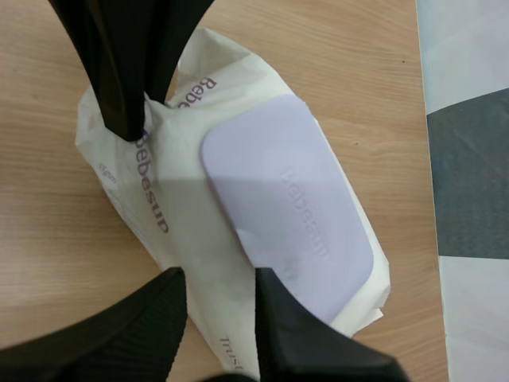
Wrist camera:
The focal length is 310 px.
(1) In the real world, how long is the lavender lid, in m? Digits only.
Solution: 0.110
